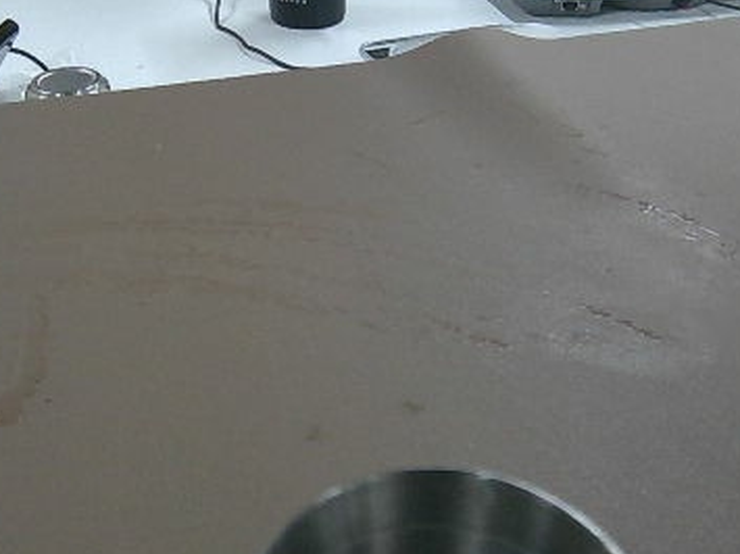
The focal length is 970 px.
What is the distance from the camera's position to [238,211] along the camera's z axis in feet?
1.338

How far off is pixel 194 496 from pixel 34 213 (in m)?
0.183

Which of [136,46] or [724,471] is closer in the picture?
[724,471]

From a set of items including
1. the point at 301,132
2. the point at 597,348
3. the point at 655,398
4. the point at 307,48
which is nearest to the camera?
the point at 655,398

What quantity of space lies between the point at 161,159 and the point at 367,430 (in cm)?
20.3

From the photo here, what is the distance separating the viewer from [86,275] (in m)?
0.368

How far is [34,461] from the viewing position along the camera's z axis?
0.944ft

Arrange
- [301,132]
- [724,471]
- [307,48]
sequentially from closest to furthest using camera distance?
1. [724,471]
2. [301,132]
3. [307,48]

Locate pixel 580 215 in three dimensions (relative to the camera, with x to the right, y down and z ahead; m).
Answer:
(0.088, -0.026, 0.407)

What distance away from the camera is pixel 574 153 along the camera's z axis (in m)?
0.453

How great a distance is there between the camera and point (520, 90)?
510 mm

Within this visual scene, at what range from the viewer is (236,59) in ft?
2.702

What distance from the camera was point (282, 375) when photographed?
320 mm

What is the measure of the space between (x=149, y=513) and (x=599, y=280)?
18.9 cm

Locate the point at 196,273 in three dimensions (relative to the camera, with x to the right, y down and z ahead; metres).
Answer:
(-0.066, -0.001, 0.369)

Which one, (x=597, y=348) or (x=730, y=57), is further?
(x=730, y=57)

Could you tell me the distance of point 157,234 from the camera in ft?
1.291

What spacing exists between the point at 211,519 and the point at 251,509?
11 millimetres

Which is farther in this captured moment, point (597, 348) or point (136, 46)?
point (136, 46)

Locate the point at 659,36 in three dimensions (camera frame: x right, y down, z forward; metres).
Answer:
(0.171, -0.143, 0.579)

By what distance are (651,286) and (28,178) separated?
0.271m

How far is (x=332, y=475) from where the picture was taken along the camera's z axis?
284 mm

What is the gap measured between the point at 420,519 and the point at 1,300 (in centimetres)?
27.0
